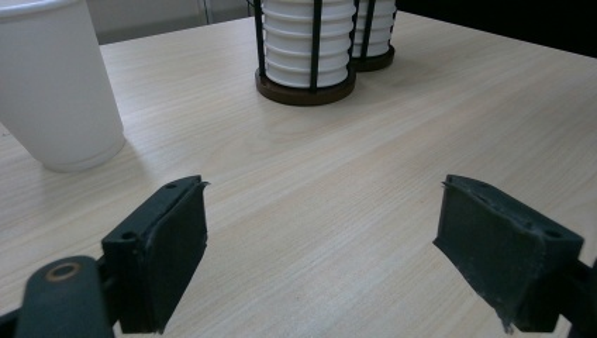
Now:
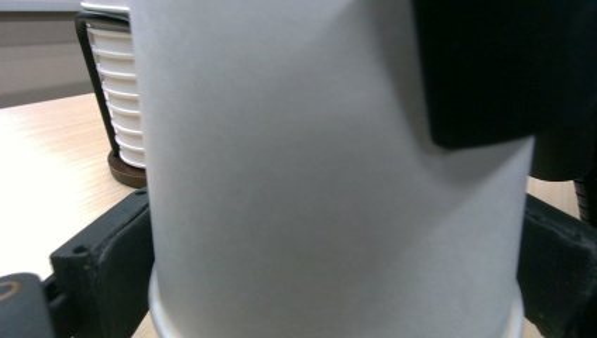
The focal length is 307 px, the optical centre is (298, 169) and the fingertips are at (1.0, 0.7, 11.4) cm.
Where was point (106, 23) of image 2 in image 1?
out of view
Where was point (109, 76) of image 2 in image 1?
[273, 0]
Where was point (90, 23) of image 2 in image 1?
out of view
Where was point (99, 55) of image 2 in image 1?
out of view
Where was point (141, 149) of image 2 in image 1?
[289, 69]
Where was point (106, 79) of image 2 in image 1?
[268, 2]
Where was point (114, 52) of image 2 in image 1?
out of view
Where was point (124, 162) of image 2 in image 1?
[271, 80]
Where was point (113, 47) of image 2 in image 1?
out of view
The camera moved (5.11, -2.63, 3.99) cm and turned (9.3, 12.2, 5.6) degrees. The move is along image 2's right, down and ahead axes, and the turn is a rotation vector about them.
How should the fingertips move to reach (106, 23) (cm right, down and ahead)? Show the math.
Match in image 1: out of view, so can't triangulate
Depth ~ 20.0 cm
Right of the camera ~ -12.7 cm
Down from the camera ~ -9.6 cm
Offset = (right, down, depth) - fingertips = (-12.7, -9.6, 20.0) - (1.0, 0.7, 11.4) = (-13.7, -10.3, 8.6) cm
Between the fingers? no
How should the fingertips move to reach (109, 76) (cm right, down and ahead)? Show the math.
Match in image 1: (273, 0)
Lens distortion: small
With the camera's turn undone = (273, 0) rotated by (-9.3, -12.2, -5.6) degrees = (195, 60)
Parallax in x = 195 - 109 = 86 px
Pixels from centre = 195 - 298 = -103 px
Depth = (focal length * move right - pixels from centre * move ahead) / parallax = (307 * 5.11 - (-103) * 3.99) / 86 = (1568.77 - (-410.97)) / 86 = 1979.74 / 86 = 23.0 cm
Right of the camera ~ -14.4 cm
Down from the camera ~ -7.0 cm
Offset = (right, down, depth) - fingertips = (-14.4, -7.0, 23.0) - (1.0, 0.7, 11.4) = (-15.4, -7.7, 11.6) cm
Between the fingers? no
